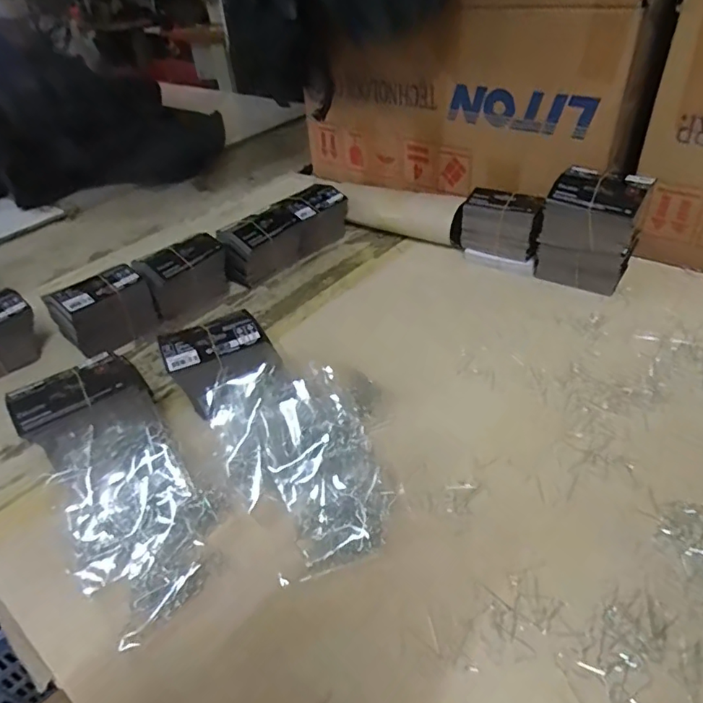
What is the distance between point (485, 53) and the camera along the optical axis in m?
0.710

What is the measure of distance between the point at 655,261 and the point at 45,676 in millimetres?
812

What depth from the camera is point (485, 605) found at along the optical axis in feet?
1.236

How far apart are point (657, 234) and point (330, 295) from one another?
451mm

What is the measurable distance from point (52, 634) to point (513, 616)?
0.335m

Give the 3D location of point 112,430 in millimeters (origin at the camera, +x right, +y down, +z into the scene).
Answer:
(-217, 72, 476)

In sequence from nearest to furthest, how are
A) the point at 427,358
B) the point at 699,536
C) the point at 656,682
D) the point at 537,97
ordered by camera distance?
the point at 656,682 → the point at 699,536 → the point at 427,358 → the point at 537,97

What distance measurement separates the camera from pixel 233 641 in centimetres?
36.3

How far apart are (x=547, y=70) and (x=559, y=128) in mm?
76

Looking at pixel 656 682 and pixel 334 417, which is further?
pixel 334 417

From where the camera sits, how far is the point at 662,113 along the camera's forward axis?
0.637 m

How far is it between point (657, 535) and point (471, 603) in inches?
6.22

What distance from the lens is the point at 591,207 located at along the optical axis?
23.54 inches

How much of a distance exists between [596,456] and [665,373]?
15.2 cm

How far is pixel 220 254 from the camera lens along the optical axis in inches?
27.44

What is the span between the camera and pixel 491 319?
0.635 metres

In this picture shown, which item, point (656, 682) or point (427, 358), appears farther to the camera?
point (427, 358)

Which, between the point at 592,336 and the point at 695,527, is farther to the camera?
the point at 592,336

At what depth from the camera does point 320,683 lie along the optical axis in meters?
0.344

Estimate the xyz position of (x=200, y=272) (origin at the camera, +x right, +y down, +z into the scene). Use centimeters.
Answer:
(-19.9, -10.5, 69.0)

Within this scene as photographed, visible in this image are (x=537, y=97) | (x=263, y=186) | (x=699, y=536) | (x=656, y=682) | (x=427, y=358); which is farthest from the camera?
(x=263, y=186)

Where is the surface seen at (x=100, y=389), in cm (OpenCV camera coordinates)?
(-23.2, 3.5, 48.3)

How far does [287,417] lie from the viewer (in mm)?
480
